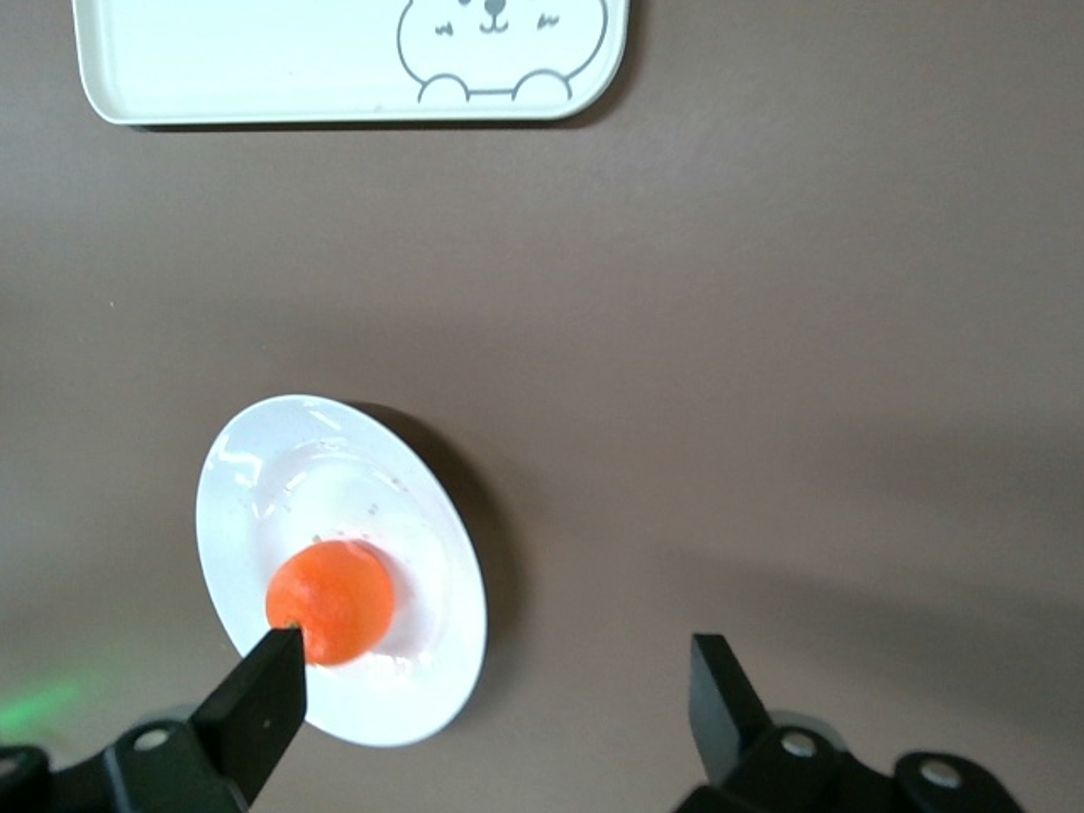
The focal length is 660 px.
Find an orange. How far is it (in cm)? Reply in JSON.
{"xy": [332, 591], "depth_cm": 37.2}
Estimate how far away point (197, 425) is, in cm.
47.2
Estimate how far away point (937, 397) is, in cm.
27.3
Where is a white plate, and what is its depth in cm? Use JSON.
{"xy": [193, 60], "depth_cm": 40.3}
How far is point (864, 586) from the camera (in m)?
0.301
